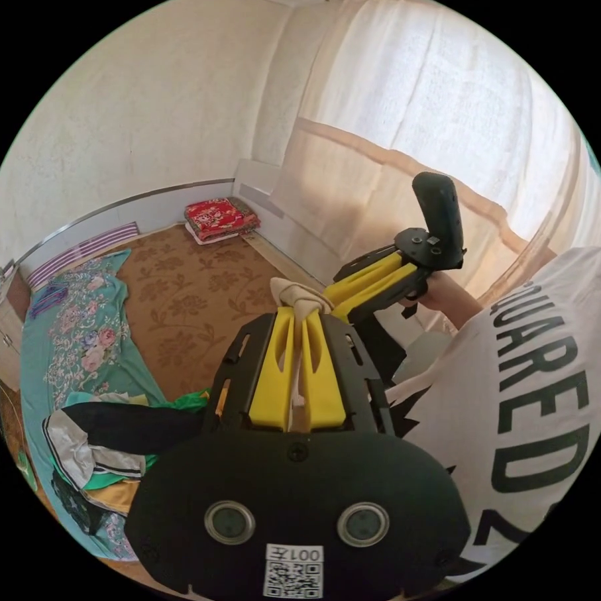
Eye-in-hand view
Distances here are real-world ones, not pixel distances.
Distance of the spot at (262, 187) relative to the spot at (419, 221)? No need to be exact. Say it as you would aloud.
one hundred thirty-eight centimetres
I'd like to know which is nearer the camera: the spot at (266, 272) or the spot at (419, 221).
the spot at (419, 221)
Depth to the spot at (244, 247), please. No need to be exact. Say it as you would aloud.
one hundred fifty-two centimetres
